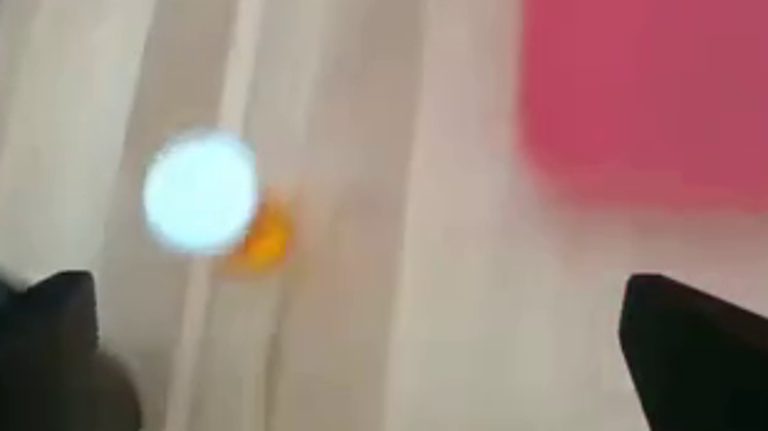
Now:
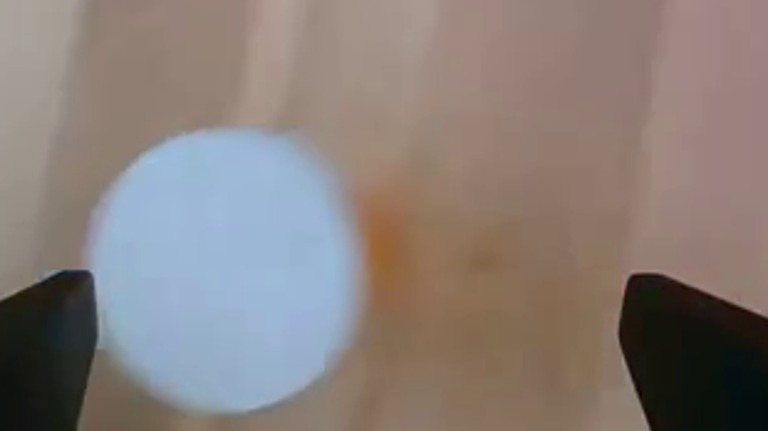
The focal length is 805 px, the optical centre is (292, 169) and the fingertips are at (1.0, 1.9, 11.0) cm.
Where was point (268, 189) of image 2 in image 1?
[225, 167]
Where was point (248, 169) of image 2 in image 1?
[217, 159]
